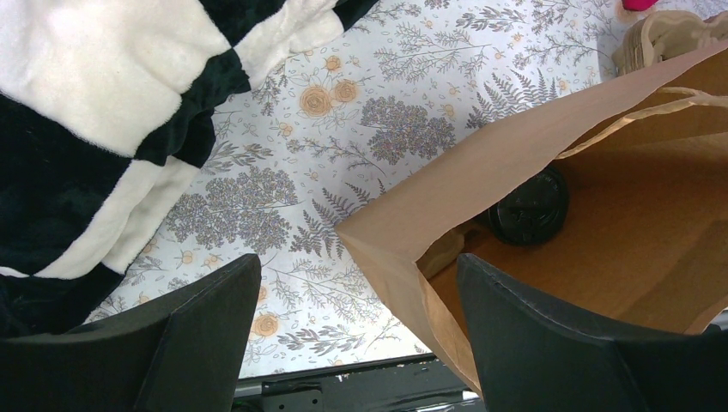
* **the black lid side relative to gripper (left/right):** Right.
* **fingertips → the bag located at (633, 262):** 0.246 m.
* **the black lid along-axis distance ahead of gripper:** 0.150 m.
